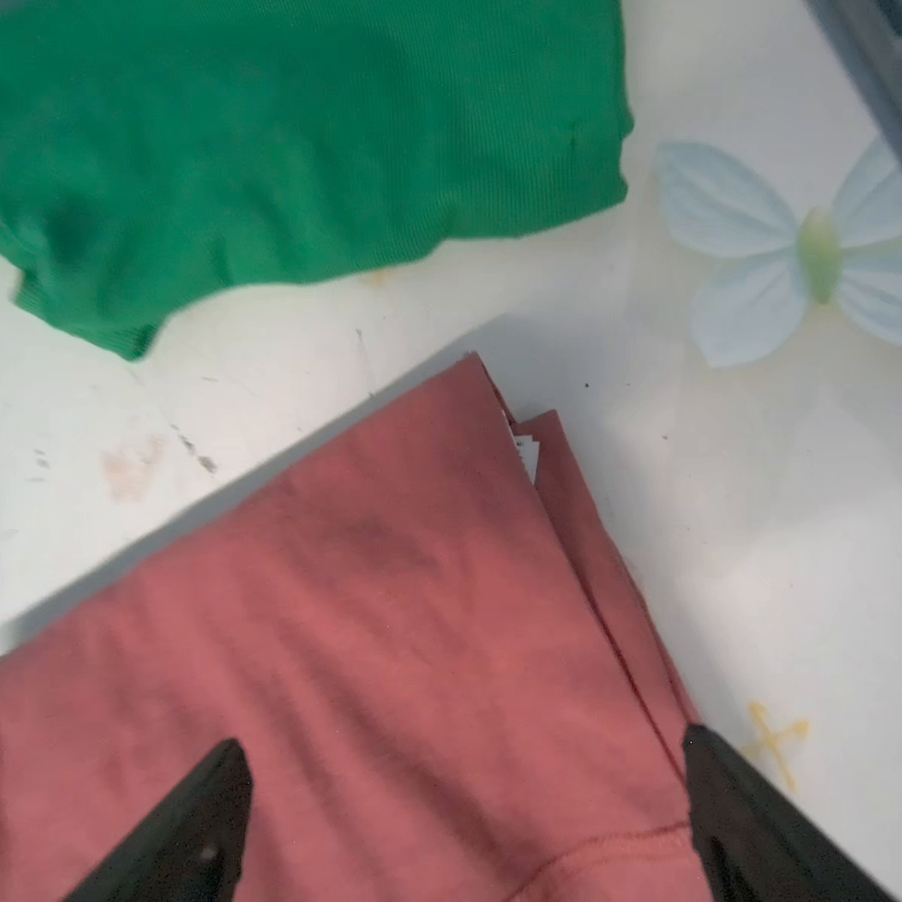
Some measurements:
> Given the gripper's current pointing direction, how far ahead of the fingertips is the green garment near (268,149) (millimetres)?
152mm
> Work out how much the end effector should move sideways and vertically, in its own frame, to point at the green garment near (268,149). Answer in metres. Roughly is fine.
0.07m to the left, then 0.10m up
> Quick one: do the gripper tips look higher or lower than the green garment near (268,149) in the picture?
lower
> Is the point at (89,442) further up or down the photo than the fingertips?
up
